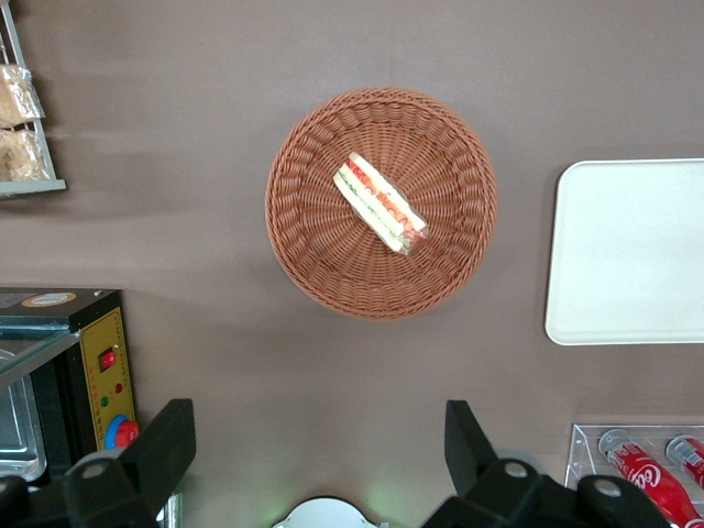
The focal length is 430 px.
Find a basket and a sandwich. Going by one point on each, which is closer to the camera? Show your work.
Basket: pixel (297, 237), depth ~ 58.2 cm
Sandwich: pixel (381, 205), depth ~ 49.5 cm
Comparison: 49.5 < 58.2
Closer: sandwich
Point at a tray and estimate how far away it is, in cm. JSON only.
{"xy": [627, 253], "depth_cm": 60.1}
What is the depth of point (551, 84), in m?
0.55
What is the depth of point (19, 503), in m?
0.10
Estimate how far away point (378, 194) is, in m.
0.50
